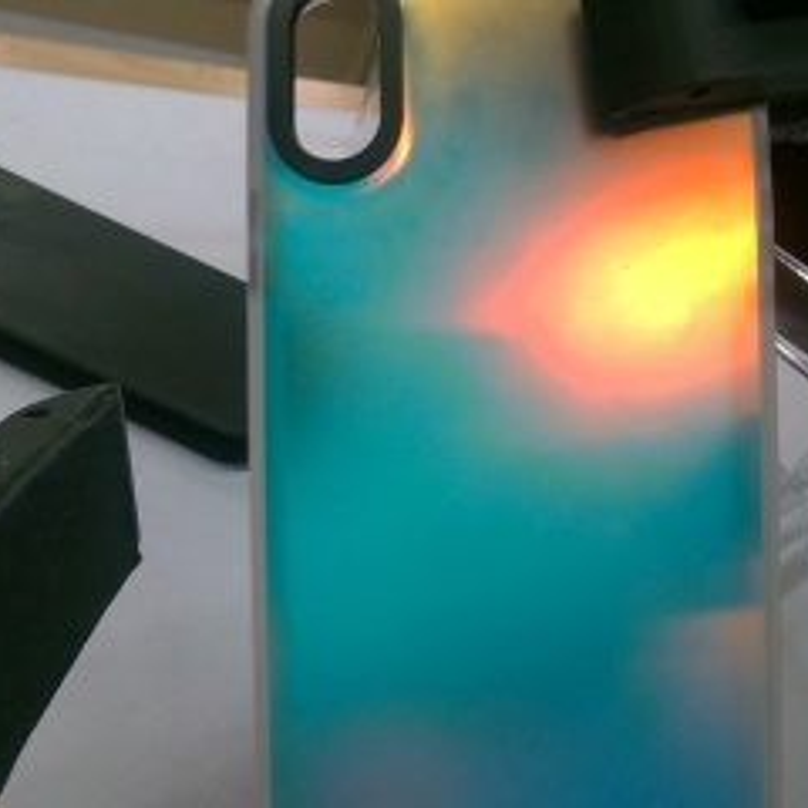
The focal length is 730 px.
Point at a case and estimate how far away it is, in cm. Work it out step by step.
Position in the image: (510, 469)
Edge pixels: (250, 404), (772, 404)
Apparent span = 772 - 250 = 522 px
Actual span ≈ 7.1 cm
Distance from the camera = focal length × actual span / apparent span = 730 × 7.1 / 522 = 9.9 cm
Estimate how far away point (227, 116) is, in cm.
38.4
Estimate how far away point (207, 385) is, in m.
0.209
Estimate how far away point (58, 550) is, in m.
0.077
